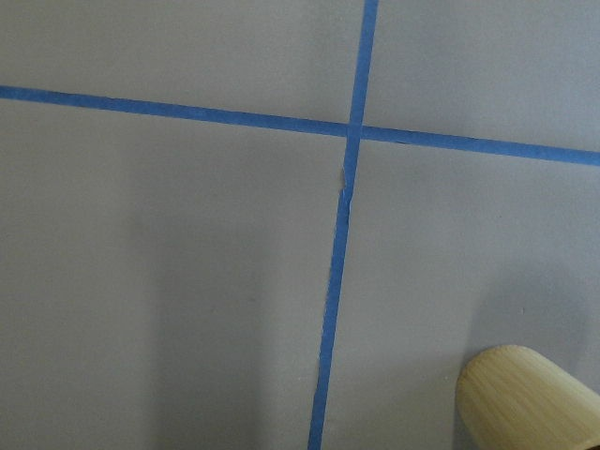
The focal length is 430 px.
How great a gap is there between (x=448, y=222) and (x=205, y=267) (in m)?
0.19

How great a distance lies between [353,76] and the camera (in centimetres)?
32.8

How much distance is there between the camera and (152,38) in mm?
332

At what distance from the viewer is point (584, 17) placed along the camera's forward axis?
319 millimetres

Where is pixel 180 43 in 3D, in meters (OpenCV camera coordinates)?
(-0.092, -0.138, 0.332)

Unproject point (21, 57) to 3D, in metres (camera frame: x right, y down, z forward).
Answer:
(-0.218, -0.129, 0.336)

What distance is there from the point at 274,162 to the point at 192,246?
0.298ft

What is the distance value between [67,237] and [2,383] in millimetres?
132

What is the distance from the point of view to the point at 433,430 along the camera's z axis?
0.34 metres

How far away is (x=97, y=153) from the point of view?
337mm

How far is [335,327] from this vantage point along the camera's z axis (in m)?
0.34

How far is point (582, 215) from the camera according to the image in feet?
1.07

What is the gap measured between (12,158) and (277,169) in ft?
0.69

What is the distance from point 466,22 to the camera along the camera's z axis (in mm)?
323

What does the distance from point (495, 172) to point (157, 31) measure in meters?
0.28

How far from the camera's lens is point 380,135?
0.33 m

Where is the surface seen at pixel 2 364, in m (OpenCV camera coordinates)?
(-0.240, 0.113, 0.347)

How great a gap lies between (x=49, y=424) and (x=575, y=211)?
44.4cm
